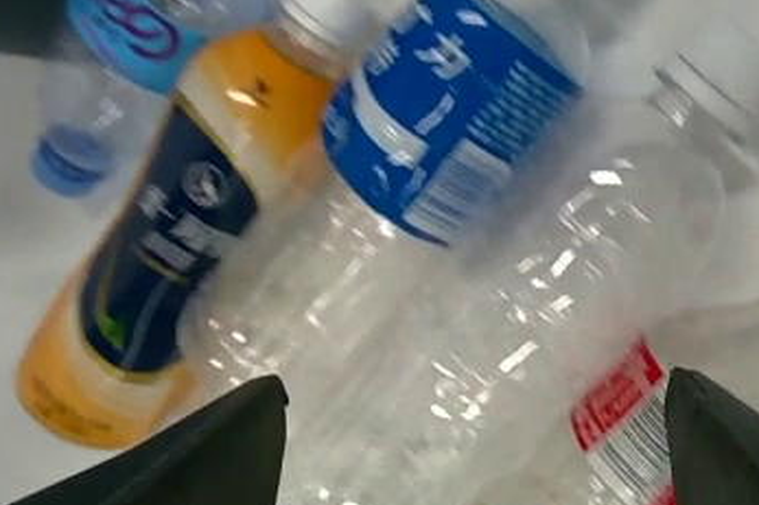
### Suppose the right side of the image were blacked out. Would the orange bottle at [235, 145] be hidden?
no

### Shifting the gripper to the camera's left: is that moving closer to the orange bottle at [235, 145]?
yes

